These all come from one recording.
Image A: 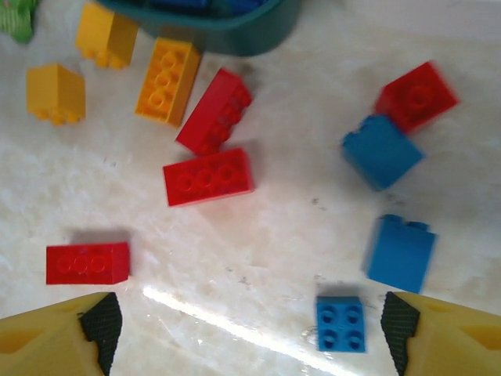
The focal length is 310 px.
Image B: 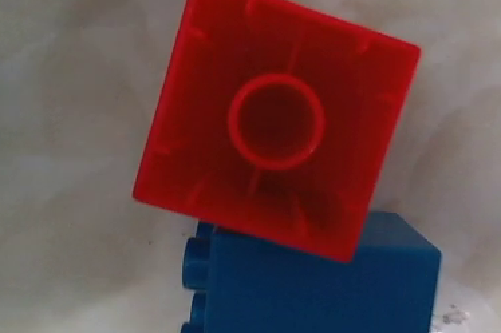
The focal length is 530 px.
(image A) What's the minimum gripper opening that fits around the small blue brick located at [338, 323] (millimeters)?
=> I'd put it at 31 mm.
